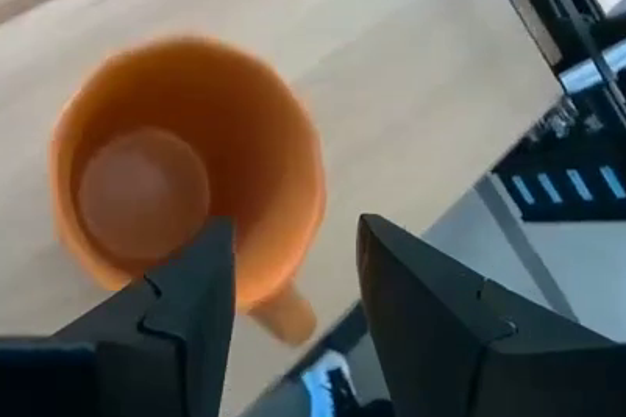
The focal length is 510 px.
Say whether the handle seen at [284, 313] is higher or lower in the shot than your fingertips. lower
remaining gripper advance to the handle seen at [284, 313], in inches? 5 in
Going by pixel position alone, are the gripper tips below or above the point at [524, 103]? below
